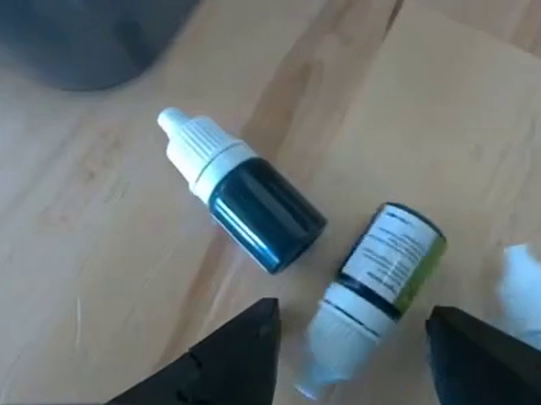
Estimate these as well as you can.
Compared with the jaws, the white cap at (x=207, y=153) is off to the left.
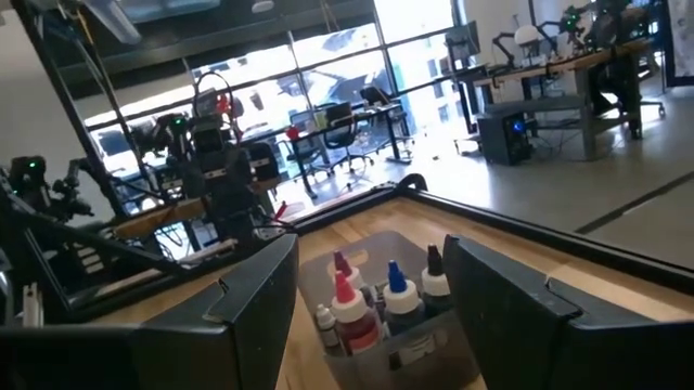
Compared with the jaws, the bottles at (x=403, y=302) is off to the right.
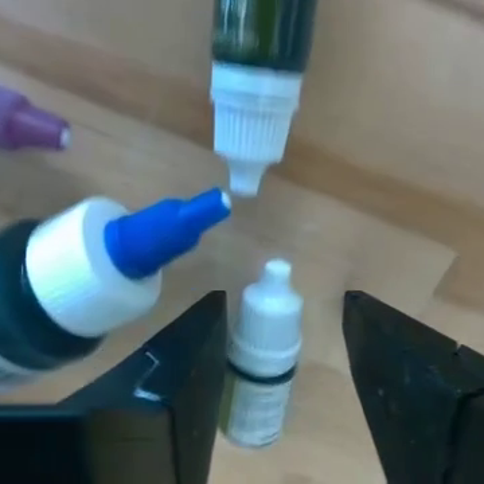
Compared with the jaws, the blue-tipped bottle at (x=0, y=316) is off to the left.
